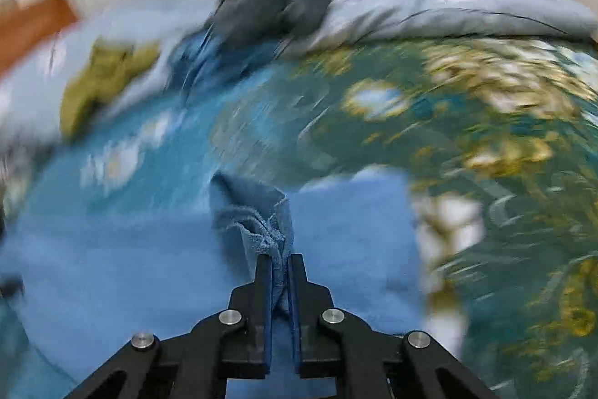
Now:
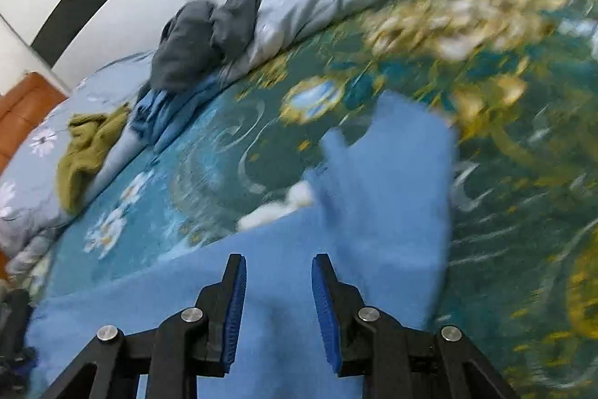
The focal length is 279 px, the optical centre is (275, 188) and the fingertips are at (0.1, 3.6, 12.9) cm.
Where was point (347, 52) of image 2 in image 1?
[408, 70]
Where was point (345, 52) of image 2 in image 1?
[407, 70]
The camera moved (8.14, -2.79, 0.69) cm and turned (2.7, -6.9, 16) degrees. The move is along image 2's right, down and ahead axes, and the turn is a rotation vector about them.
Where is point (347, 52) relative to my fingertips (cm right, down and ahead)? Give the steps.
In image 1: (408, 70)
Lens distortion: too large to triangulate
Depth ≈ 29.3 cm
Right of the camera ≈ 8.5 cm
Down from the camera ≈ -16.1 cm
Offset = (right, down, depth) − fingertips = (8.5, -16.1, 29.3) − (0.1, 3.6, 12.9) = (8.4, -19.7, 16.4) cm
Between the fingers? no
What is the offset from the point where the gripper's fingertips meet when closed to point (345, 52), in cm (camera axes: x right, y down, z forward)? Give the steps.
In image 1: (407, 70)
Lens distortion: too large to triangulate
Depth ≈ 29.4 cm
Right of the camera ≈ 8.3 cm
Down from the camera ≈ -16.1 cm
Offset = (right, down, depth) − fingertips = (8.3, -16.1, 29.4) − (0.1, 3.6, 12.9) = (8.2, -19.7, 16.5) cm
Between the fingers? no
